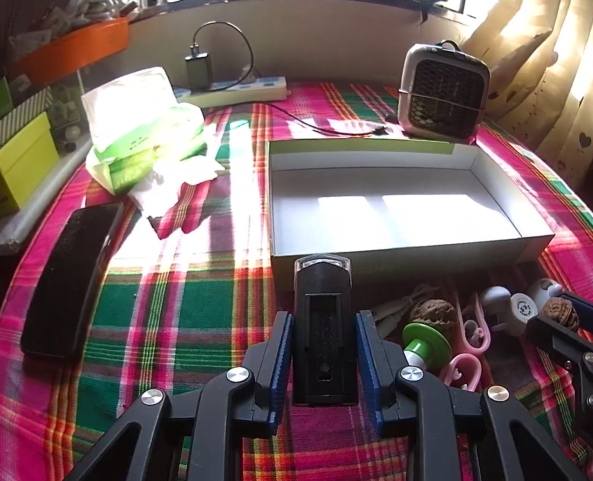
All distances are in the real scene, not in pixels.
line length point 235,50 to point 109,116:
41 cm
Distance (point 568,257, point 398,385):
29 cm
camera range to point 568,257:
20 cm
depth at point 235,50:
52 cm
